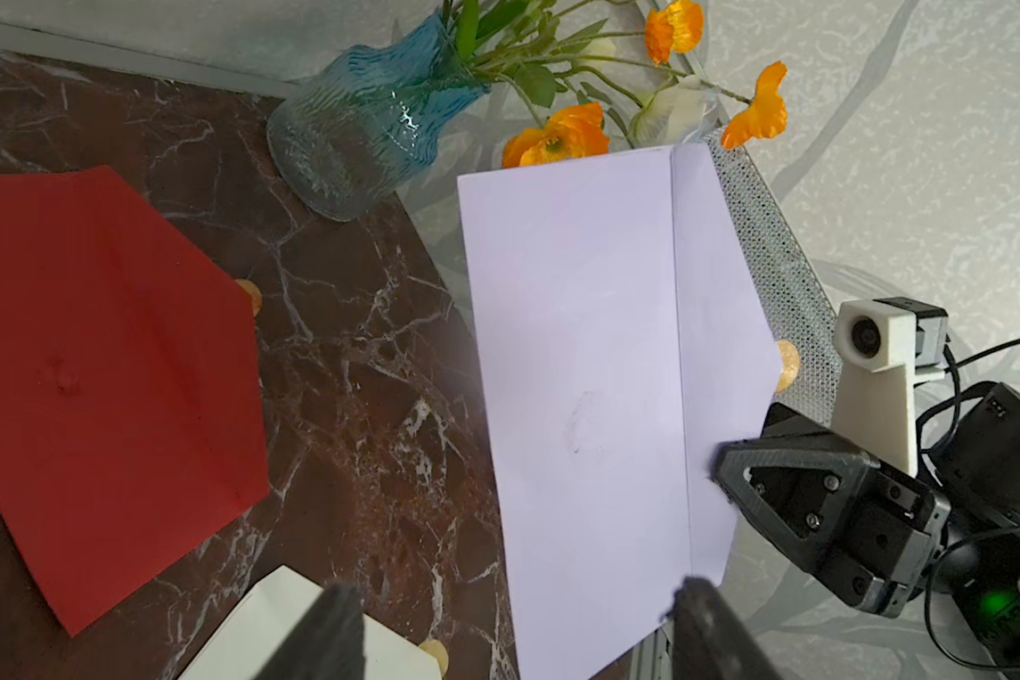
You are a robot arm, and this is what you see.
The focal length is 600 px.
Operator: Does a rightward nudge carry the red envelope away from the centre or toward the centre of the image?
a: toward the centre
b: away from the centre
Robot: a
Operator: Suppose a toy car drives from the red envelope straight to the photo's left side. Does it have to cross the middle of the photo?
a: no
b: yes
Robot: a
